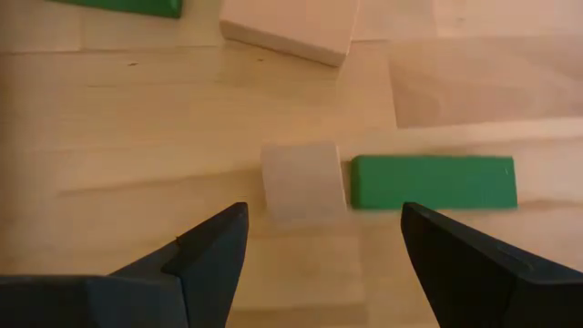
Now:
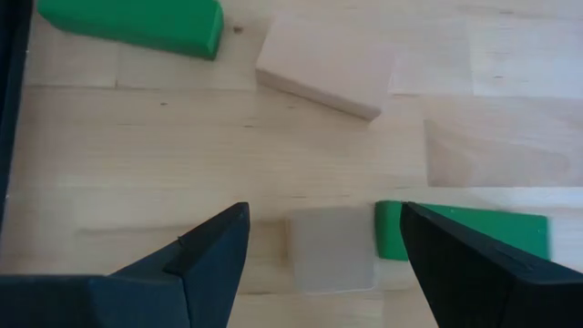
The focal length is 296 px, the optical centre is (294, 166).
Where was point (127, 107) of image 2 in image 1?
[95, 70]
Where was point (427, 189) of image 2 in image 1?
[397, 131]
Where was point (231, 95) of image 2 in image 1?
[199, 51]
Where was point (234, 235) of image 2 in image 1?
on the gripper
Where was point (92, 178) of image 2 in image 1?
[68, 141]
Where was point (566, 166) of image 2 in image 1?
[528, 101]
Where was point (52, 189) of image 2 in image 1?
[29, 154]
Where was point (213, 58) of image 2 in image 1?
[178, 16]
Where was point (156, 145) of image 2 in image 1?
[128, 105]
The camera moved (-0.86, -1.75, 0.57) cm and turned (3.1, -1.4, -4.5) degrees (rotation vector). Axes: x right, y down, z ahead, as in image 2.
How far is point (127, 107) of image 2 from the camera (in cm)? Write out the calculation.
In image 1: (95, 70)
Lens distortion: small
Corrected for the turn = (95, 70) rotated by (-3.1, 1.4, 4.5) degrees = (116, 74)
Disparity in y = 74 - 107 = -33 px
Pixels from centre = 74 - 166 = -92 px
Depth = (focal length * move down - pixels from centre * move ahead) / disparity = (296 * (-1.75) - (-92) * 0.57) / (-33) = (-518 - (-52.44)) / (-33) = -465.56 / (-33) = 14.1 cm
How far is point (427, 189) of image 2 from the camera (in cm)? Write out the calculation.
In image 1: (397, 131)
Lens distortion: small
Corrected for the turn = (397, 131) rotated by (-3.1, 1.4, 4.5) degrees = (407, 155)
Disparity in y = 155 - 189 = -34 px
Pixels from centre = 155 - 166 = -11 px
Depth = (focal length * move down - pixels from centre * move ahead) / disparity = (296 * (-1.75) - (-11) * 0.57) / (-34) = (-518 - (-6.27)) / (-34) = -511.73 / (-34) = 15.1 cm
